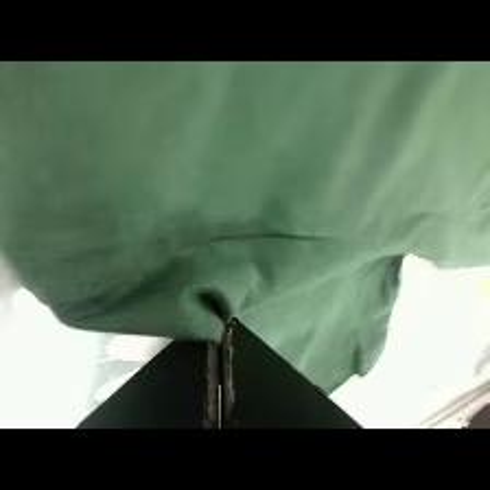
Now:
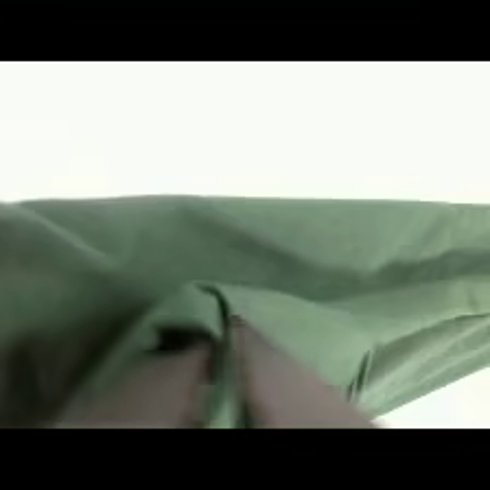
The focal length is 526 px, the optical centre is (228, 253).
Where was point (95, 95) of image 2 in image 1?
out of view
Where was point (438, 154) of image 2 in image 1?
out of view
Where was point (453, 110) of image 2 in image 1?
out of view
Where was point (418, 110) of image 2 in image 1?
out of view
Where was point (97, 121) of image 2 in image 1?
out of view
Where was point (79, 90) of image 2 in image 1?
out of view
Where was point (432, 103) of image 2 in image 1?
out of view
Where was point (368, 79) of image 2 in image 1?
out of view
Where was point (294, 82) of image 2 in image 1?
out of view
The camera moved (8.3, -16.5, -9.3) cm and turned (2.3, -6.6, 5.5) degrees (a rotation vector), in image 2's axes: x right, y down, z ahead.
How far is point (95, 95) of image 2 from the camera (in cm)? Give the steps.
Match in image 1: out of view, so can't triangulate
Depth: about 17.9 cm
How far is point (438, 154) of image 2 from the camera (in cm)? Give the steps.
Match in image 1: out of view, so can't triangulate
Depth: about 32.0 cm
